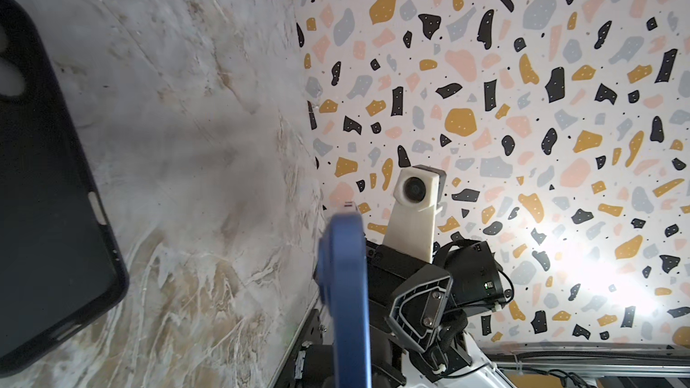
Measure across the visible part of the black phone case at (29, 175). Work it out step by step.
Physical span ~ 15.8 cm
Opposite edges: (29, 19), (29, 364)
Span in pixels = 364 - 19 = 345 px
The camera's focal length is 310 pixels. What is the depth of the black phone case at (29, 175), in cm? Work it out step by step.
Distance from the camera = focal length * physical span / span in pixels = 310 * 15.8 / 345 = 14.2 cm
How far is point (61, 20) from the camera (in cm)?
16.9
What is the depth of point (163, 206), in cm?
23.2
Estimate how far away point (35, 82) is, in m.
0.154
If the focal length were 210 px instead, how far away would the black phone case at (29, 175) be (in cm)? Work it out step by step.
Distance from the camera = focal length * physical span / span in pixels = 210 * 15.8 / 345 = 9.6 cm
